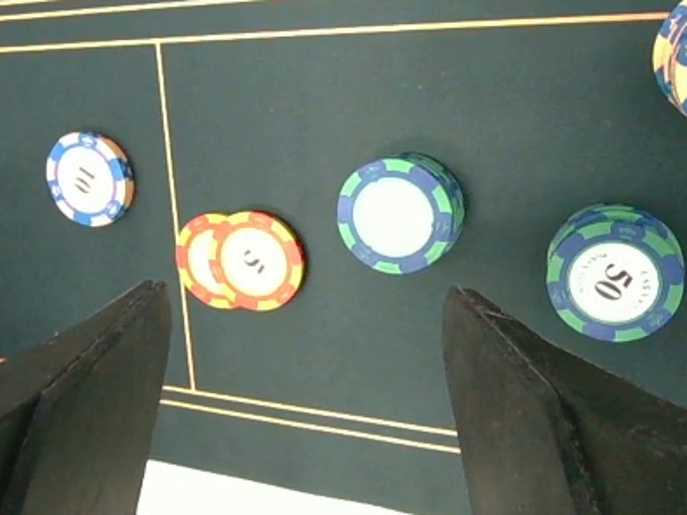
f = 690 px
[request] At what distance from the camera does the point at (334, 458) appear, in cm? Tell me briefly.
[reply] Roughly 29.0 centimeters.
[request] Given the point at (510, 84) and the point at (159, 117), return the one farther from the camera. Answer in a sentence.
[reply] The point at (159, 117) lies farther out.
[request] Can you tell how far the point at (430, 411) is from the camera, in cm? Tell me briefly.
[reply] Close to 26.9 centimeters.
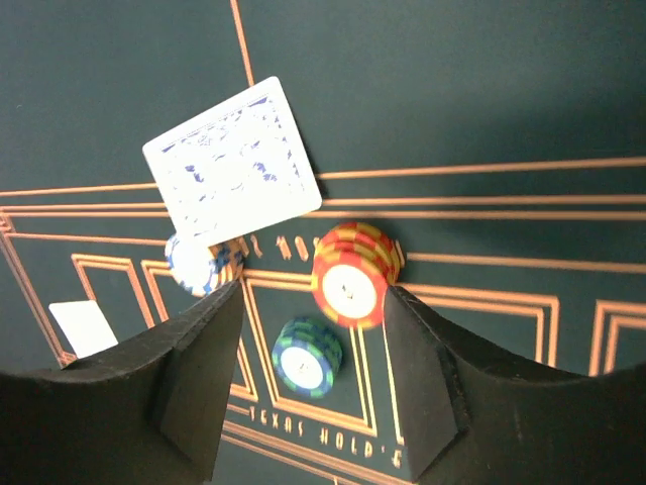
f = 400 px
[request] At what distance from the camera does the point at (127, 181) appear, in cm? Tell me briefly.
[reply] Roughly 26.0 centimeters.
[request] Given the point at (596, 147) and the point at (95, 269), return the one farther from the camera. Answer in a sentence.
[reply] The point at (95, 269) lies farther out.
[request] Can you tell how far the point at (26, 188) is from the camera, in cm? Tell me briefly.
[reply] Close to 32.5 centimeters.
